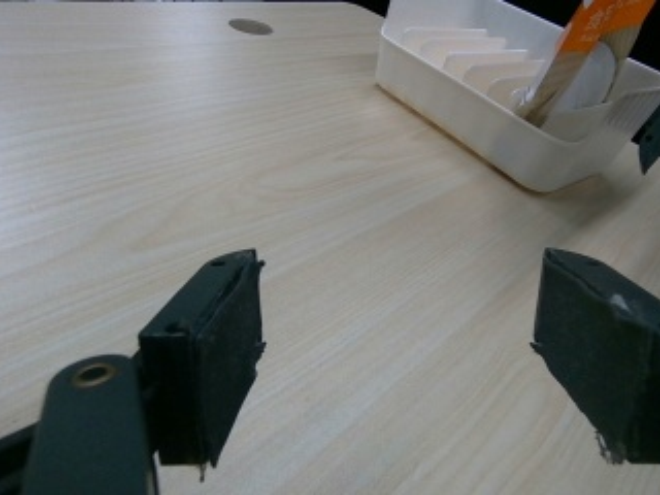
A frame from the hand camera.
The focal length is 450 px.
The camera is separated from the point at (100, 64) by 37.2 cm.
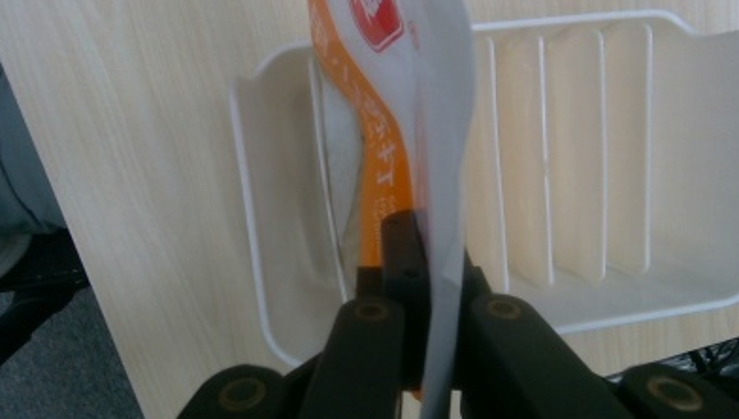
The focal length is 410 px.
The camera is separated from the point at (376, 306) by 7.5 cm.
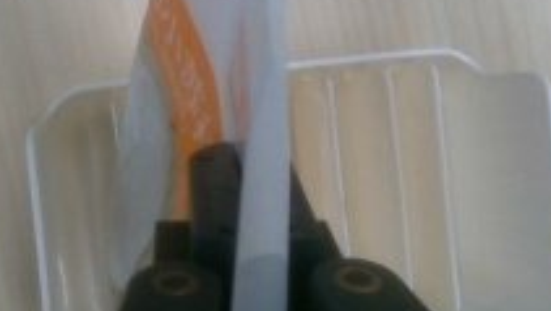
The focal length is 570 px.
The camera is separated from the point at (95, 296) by 30.3 cm.
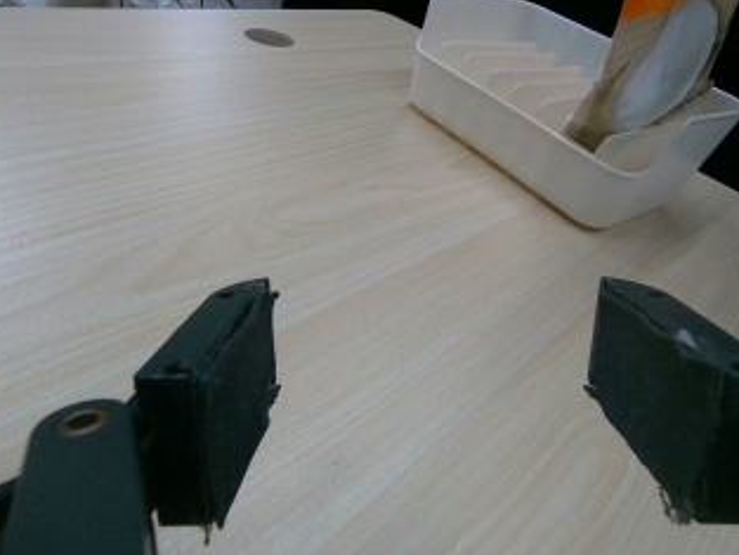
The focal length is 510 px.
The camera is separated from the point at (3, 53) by 36.9 cm.
